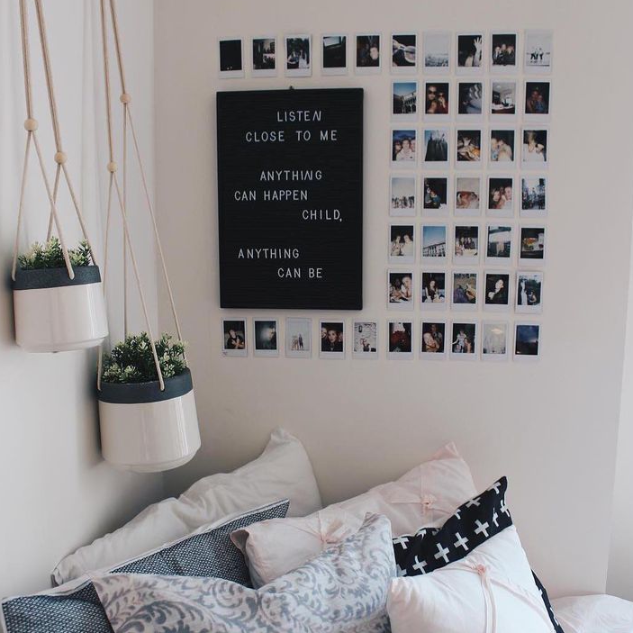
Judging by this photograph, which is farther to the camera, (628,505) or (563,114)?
(628,505)

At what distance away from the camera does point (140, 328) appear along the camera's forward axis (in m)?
1.59

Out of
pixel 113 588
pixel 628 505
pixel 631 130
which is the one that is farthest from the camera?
pixel 628 505

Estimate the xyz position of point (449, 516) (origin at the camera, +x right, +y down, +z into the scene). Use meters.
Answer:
(0.31, 0.46, 1.47)

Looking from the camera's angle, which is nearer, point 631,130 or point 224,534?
point 224,534

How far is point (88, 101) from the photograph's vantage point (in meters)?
1.30

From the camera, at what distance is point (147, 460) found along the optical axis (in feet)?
4.14

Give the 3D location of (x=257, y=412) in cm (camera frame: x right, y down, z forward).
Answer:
(-16, 26, 170)

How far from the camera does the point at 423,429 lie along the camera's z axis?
165 centimetres

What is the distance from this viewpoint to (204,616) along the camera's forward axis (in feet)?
3.25

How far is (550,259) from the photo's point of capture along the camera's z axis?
5.17ft

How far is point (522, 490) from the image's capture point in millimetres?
1641

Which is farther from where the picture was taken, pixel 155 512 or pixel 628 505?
pixel 628 505

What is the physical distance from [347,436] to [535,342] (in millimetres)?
537

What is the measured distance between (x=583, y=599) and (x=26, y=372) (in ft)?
4.66

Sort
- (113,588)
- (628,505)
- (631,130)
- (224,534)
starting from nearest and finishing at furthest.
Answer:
(113,588)
(224,534)
(631,130)
(628,505)

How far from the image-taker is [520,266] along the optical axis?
1.59 m

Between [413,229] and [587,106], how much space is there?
0.50 m

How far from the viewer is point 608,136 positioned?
1532 mm

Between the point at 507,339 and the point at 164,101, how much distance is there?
1.07 meters

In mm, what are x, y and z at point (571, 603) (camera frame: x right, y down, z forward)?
(637, 718, 1592)

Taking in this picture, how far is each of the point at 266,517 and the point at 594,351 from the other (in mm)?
899

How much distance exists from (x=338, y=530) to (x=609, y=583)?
1026 mm
